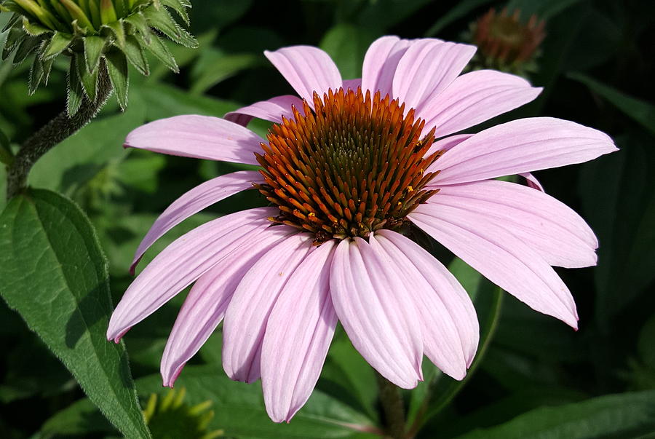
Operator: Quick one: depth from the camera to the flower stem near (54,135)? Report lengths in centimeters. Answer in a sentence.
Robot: From the viewpoint of this photo, the flower stem near (54,135) is 20.3 centimeters away.
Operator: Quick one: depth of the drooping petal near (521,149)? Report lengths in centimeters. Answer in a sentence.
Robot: From the viewpoint of this photo, the drooping petal near (521,149) is 18.7 centimeters away.
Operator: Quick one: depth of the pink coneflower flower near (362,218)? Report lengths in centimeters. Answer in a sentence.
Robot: From the viewpoint of this photo, the pink coneflower flower near (362,218) is 18.8 centimeters away.
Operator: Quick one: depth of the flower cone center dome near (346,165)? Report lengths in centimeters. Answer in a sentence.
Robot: From the viewpoint of this photo, the flower cone center dome near (346,165) is 19.2 centimeters away.
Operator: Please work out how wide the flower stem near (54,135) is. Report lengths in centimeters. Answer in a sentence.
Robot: The breadth of the flower stem near (54,135) is about 0.4 centimeters.
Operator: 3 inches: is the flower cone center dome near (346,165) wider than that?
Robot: Nope
